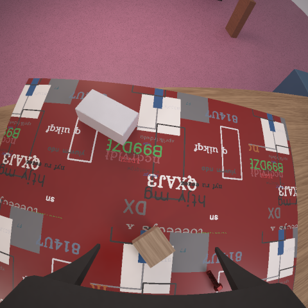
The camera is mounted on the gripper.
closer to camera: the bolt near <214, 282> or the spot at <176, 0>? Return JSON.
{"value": "bolt near <214, 282>"}
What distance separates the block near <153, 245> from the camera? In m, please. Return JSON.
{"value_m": 0.166}
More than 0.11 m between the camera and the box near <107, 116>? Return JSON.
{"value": true}
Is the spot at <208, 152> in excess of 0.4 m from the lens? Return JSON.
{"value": false}
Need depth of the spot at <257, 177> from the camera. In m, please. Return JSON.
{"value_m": 0.238}
